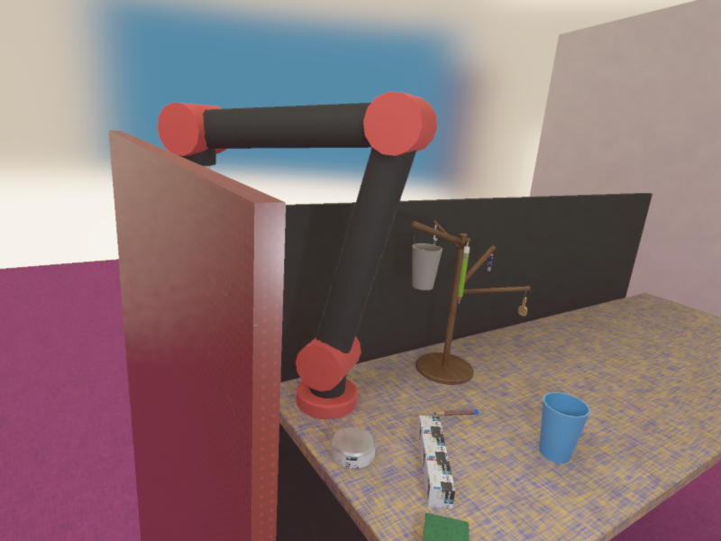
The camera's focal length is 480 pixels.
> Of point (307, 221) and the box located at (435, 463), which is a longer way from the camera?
Point (307, 221)
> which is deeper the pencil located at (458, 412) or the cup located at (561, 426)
The pencil
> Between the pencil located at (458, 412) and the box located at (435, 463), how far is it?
About 0.227 m
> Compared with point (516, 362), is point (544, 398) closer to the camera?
Yes
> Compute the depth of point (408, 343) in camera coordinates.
About 1.466 m
